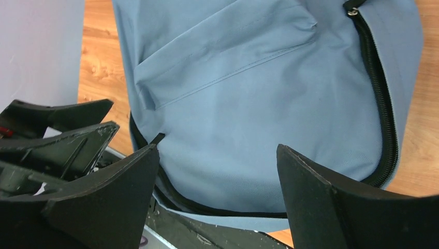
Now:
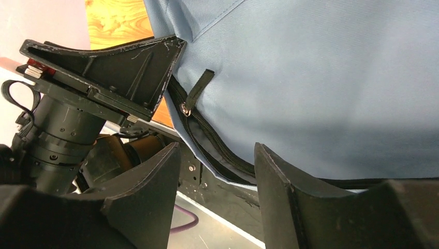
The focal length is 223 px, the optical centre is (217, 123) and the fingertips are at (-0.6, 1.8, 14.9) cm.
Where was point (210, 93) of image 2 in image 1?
[162, 146]
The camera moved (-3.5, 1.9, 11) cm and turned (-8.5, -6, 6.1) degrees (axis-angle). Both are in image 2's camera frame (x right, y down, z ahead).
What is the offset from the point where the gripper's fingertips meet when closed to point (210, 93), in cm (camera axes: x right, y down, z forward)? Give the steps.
In image 1: (162, 146)
Lens distortion: small
Corrected for the turn = (162, 146) rotated by (8.5, 6, -6.1) degrees = (187, 117)
Parallax in y = 117 − 93 = 24 px
Pixels from centre = 117 − 123 = -6 px
Depth = (focal length × move down − pixels from centre × move ahead) / parallax = (223 × 1.9 − (-6) × 11) / 24 = (423.7 − (-66)) / 24 = 489.7 / 24 = 20.4 cm
Right of the camera = (x − centre x) × depth / focal length = (210 − 217) × 20.4 / 223 = -0.6 cm
Down from the camera = (y − centre y) × depth / focal length = (93 − 123) × 20.4 / 223 = -2.7 cm
From the fingertips = (right, down, depth) − fingertips = (-0.6, -2.7, 20.4) − (-0.6, 1.8, 14.9) = (0.0, -4.5, 5.5) cm
Between the fingers? no
